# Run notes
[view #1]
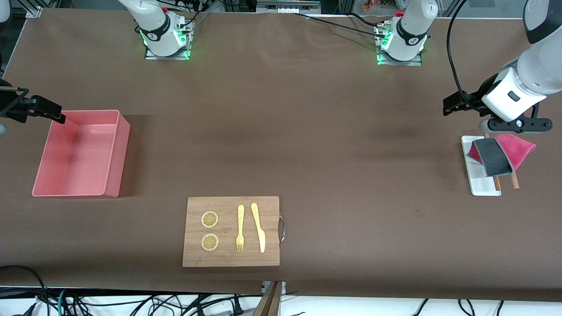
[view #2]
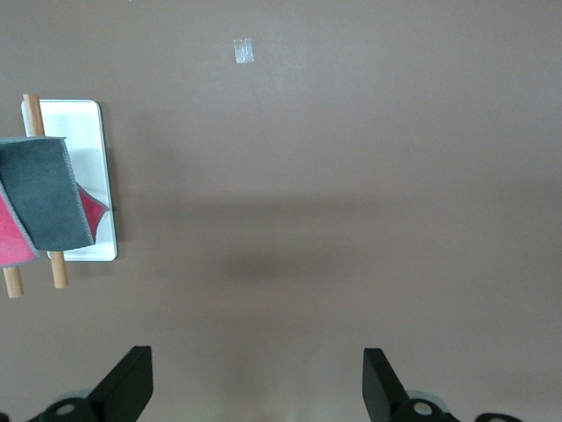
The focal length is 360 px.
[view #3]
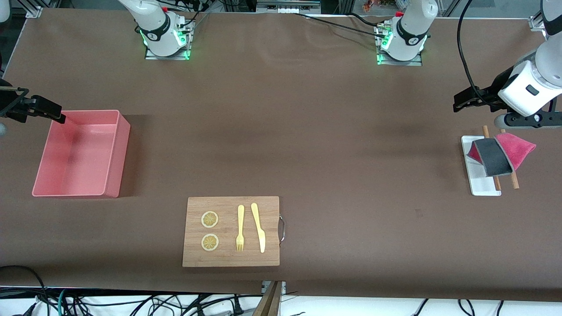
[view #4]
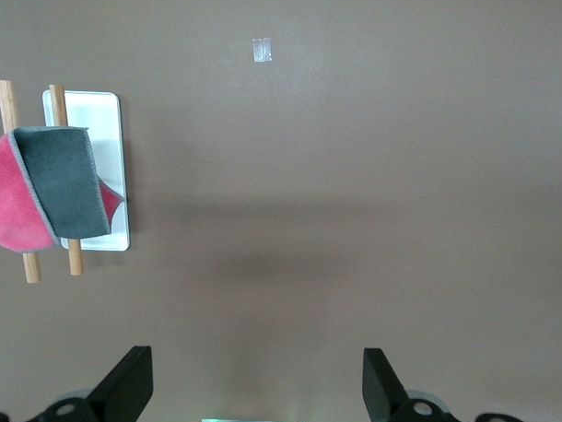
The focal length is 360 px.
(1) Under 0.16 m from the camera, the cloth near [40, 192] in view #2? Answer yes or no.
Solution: no
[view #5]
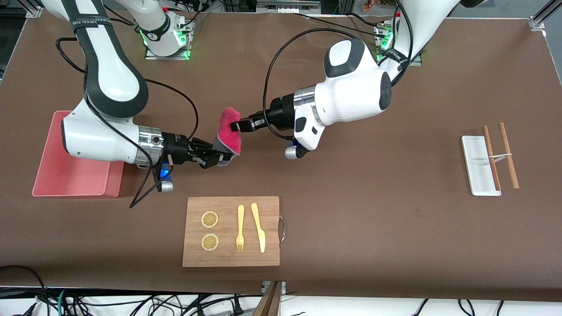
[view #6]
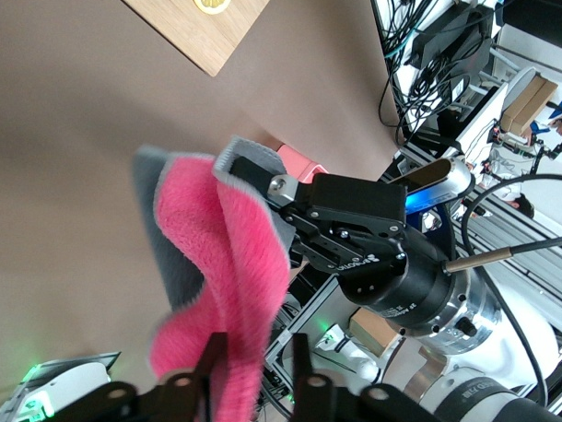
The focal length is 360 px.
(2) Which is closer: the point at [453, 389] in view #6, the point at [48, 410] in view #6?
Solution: point at [453, 389] in view #6
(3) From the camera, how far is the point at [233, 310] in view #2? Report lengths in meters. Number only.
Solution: 0.576
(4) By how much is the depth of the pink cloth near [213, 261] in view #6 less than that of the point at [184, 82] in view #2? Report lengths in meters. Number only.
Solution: 0.313
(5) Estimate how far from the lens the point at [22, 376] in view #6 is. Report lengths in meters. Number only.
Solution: 0.651
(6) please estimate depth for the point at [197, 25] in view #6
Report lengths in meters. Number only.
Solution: 0.461
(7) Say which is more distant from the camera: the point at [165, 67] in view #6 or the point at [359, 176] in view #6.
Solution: point at [359, 176] in view #6
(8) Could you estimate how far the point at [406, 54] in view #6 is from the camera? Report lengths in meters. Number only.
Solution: 0.882
